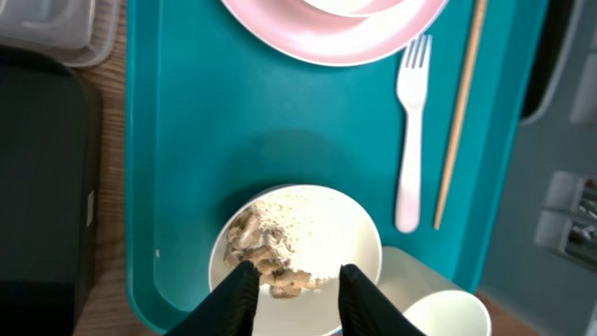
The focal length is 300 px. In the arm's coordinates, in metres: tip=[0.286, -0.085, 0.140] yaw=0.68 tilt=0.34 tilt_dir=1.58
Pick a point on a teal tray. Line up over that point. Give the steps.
Teal tray: pixel (252, 120)
Where the gripper would land: (258, 177)
Offset right in the image ≈ -0.004 m
Offset up in the image ≈ 0.043 m
Image right, in the arm's axes = (cos(yaw), sin(yaw)) = (cos(0.68), sin(0.68)) = (0.778, 0.629)
Image up, in the arm's axes = (-sin(yaw), cos(yaw)) = (-0.629, 0.778)
Move = offset right × image right + offset up × image up = -0.004 × (0.778, 0.629) + 0.043 × (-0.629, 0.778) = (-0.030, 0.031) m
New position = tip + move = (0.286, -0.085) + (-0.030, 0.031) = (0.256, -0.054) m
Length of the move = √((-0.030)² + 0.031²) = 0.043 m
Lined up before moving (within 0.02 m)? 0.043 ≥ 0.02, so no
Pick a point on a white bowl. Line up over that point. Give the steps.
White bowl: pixel (303, 315)
Where the gripper would land: (258, 177)
Offset right in the image ≈ 0.030 m
Offset up in the image ≈ -0.104 m
Image right, in the arm's axes = (cos(yaw), sin(yaw)) = (cos(0.68), sin(0.68)) = (0.778, 0.629)
Image up, in the arm's axes = (-sin(yaw), cos(yaw)) = (-0.629, 0.778)
Move = offset right × image right + offset up × image up = 0.030 × (0.778, 0.629) + (-0.104) × (-0.629, 0.778) = (0.089, -0.062) m
New position = tip + move = (0.286, -0.085) + (0.089, -0.062) = (0.375, -0.147) m
Length of the move = √(0.089² + (-0.062)²) = 0.108 m
Lined up before moving (within 0.02 m)? 0.108 ≥ 0.02, so no
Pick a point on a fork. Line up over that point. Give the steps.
Fork: pixel (413, 75)
Where the gripper would land: (258, 177)
Offset right in the image ≈ 0.120 m
Offset up in the image ≈ 0.078 m
Image right, in the arm's axes = (cos(yaw), sin(yaw)) = (cos(0.68), sin(0.68)) = (0.778, 0.629)
Image up, in the arm's axes = (-sin(yaw), cos(yaw)) = (-0.629, 0.778)
Move = offset right × image right + offset up × image up = 0.120 × (0.778, 0.629) + 0.078 × (-0.629, 0.778) = (0.044, 0.136) m
New position = tip + move = (0.286, -0.085) + (0.044, 0.136) = (0.330, 0.051) m
Length of the move = √(0.044² + 0.136²) = 0.143 m
Lined up before moving (within 0.02 m)? 0.143 ≥ 0.02, so no
